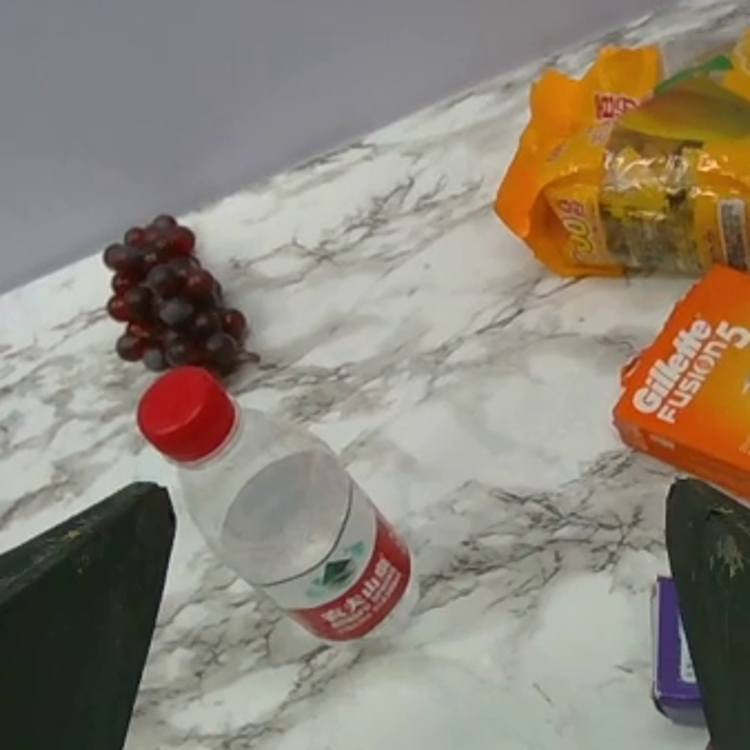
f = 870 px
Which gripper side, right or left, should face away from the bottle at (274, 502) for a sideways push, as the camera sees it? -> Right.
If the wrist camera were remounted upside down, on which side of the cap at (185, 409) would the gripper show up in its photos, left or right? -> Left.
